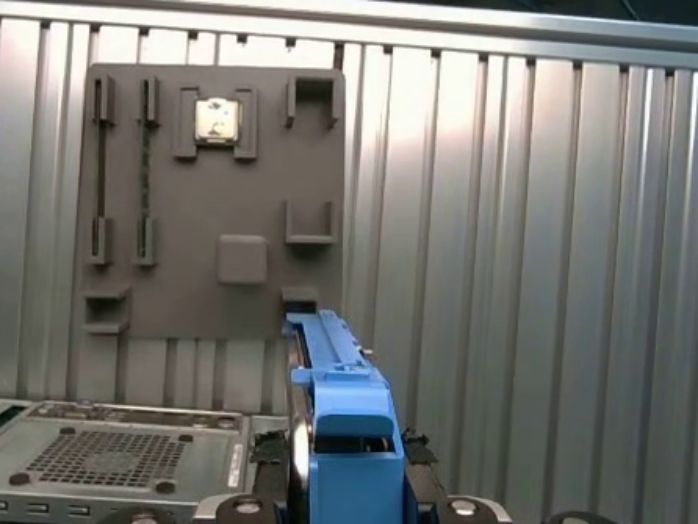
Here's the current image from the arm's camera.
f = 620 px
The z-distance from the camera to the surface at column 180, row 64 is 47.5 cm.
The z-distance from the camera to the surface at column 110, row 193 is 47.3 cm.
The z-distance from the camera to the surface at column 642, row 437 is 54.2 cm.
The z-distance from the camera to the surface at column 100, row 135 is 45.9 cm.
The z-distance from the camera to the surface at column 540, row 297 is 52.8 cm.
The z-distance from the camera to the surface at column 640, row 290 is 53.8 cm.
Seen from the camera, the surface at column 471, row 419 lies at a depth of 52.5 cm.
